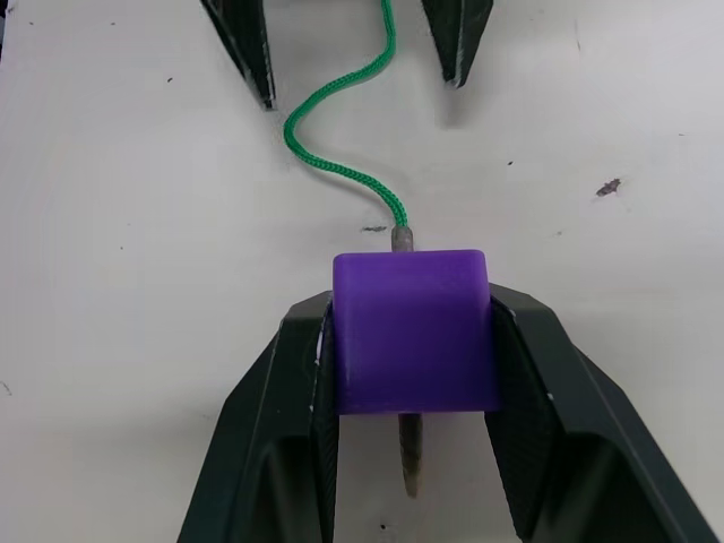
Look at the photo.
How far off is the glossy purple cube from whoever took this picture?
~3.1 inches
From this photo, how wide is the glossy purple cube?
~1.1 inches
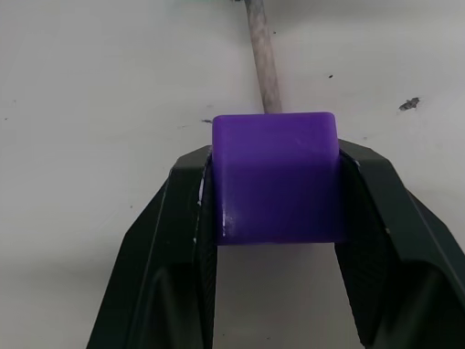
How far off is the purple block from whoever took this picture?
~3.1 inches
From this photo, how wide is the purple block?
~1.1 inches
